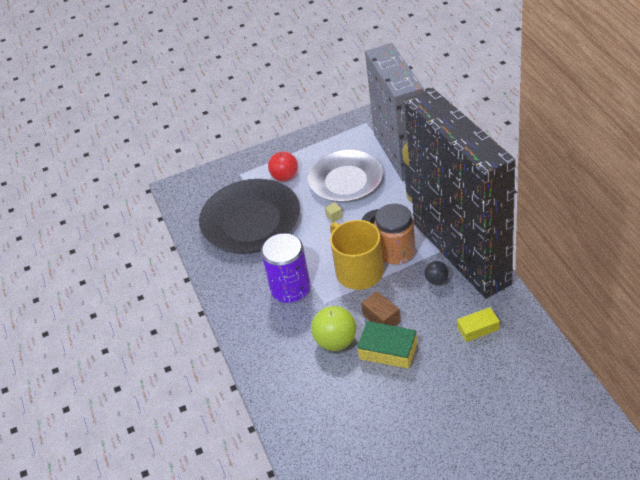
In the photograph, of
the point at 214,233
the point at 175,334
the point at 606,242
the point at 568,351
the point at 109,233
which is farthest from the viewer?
the point at 109,233

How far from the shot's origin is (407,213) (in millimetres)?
1773

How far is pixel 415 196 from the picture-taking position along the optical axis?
5.962 ft

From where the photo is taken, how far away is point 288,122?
11.872ft

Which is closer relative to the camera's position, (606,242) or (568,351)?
(568,351)

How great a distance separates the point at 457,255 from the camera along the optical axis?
1.766m

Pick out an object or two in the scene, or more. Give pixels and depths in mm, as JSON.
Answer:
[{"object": "sponge", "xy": [387, 344], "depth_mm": 1657}, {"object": "ball", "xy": [436, 272], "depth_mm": 1748}]

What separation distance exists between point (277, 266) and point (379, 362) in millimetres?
238

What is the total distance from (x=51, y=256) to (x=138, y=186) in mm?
395

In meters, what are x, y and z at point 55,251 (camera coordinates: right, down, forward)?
(-0.873, 0.038, 3.308)

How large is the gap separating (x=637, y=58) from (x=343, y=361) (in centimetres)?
76.0

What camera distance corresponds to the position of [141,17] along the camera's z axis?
4.214m

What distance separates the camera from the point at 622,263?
7.046 feet

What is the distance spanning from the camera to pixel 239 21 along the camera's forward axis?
13.462 ft

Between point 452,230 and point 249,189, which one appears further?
point 249,189

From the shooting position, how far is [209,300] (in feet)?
5.969

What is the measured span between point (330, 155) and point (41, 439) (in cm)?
132.9

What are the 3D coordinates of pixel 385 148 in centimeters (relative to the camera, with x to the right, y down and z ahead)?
(13.2, -18.4, 201.8)
